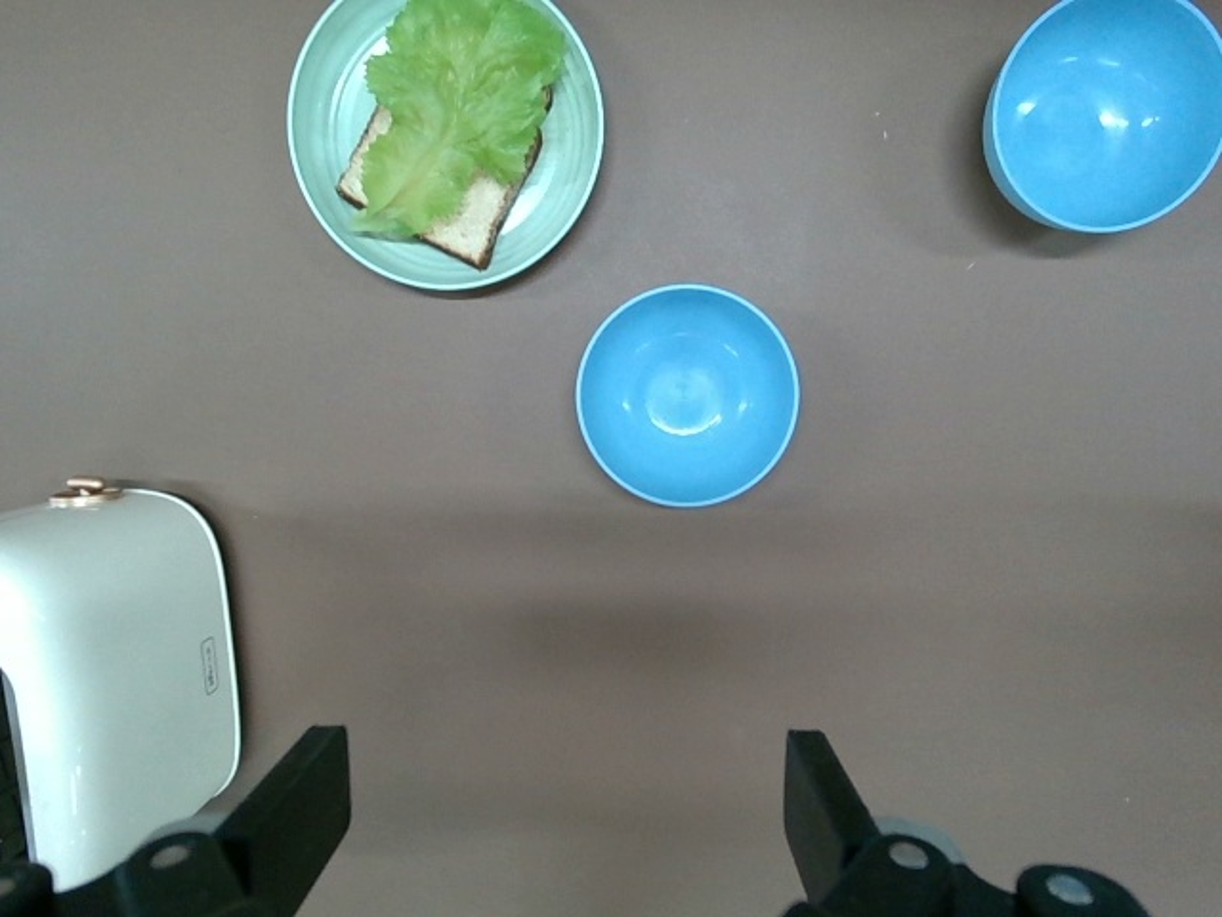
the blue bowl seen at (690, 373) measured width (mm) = 136
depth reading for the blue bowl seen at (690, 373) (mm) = 491
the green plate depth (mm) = 472
